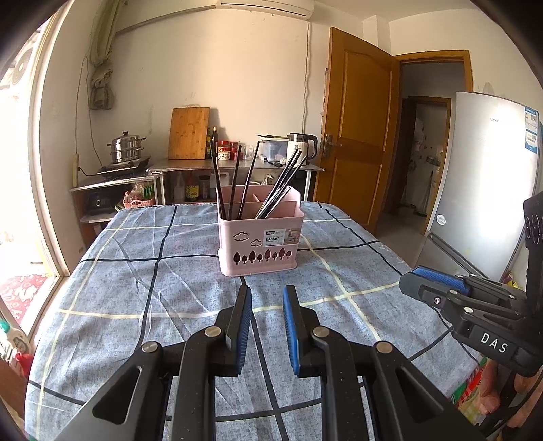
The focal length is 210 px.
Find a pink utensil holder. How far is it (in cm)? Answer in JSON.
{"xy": [253, 245], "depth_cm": 35.9}
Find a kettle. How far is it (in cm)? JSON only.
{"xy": [298, 141], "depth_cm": 130.1}
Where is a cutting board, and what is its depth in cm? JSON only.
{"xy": [189, 121], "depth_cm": 137.6}
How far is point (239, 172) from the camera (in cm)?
172.0
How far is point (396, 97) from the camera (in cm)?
130.8
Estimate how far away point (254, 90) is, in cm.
141.5
